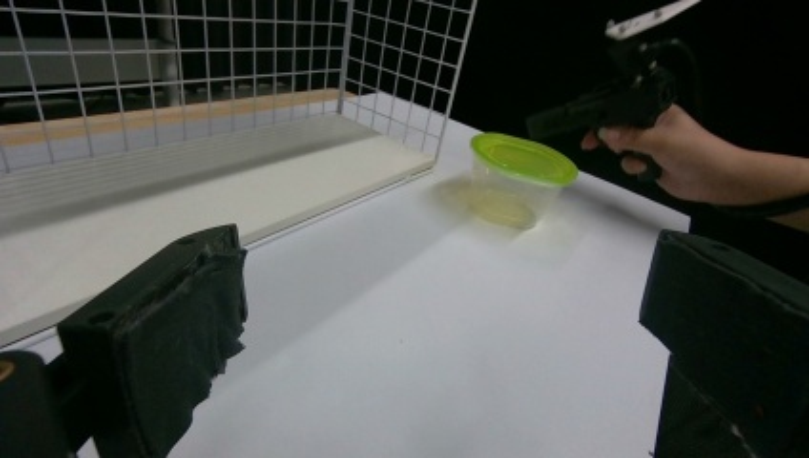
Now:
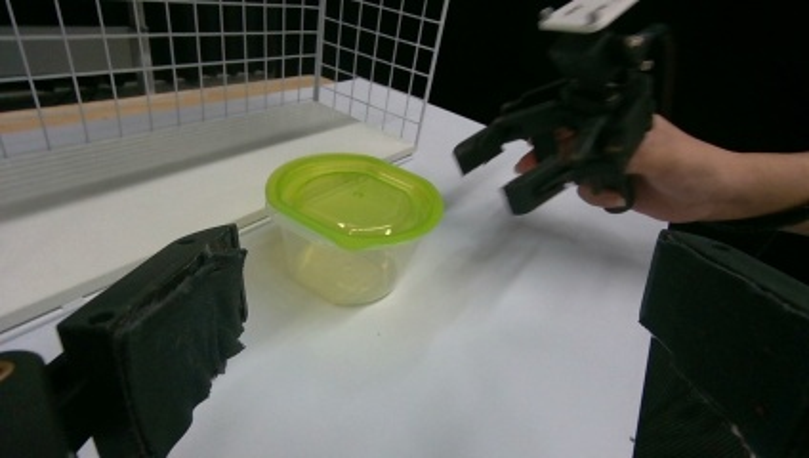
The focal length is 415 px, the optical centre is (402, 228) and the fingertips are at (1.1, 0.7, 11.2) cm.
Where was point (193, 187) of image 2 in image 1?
[224, 196]
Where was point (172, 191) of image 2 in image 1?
[204, 199]
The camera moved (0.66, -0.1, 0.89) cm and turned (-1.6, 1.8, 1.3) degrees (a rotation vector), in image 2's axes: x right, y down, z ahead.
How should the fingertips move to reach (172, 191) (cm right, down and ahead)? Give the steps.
Match in image 1: (204, 199)
Lens distortion: small, but there's too little parallax to triangulate reliably
Depth ≈ 29.5 cm
Right of the camera ≈ -16.5 cm
Down from the camera ≈ -2.6 cm
From the fingertips = (right, down, depth) − fingertips = (-16.5, -2.6, 29.5) − (1.1, 0.7, 11.2) = (-17.6, -3.3, 18.3) cm
Between the fingers? no
